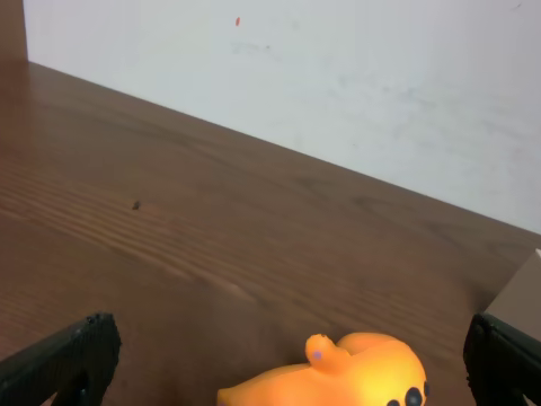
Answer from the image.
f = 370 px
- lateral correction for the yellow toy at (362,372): Right.
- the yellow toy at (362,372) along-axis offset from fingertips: 3 inches.
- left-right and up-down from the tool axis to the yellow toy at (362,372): Right: 2 inches, then down: 4 inches.
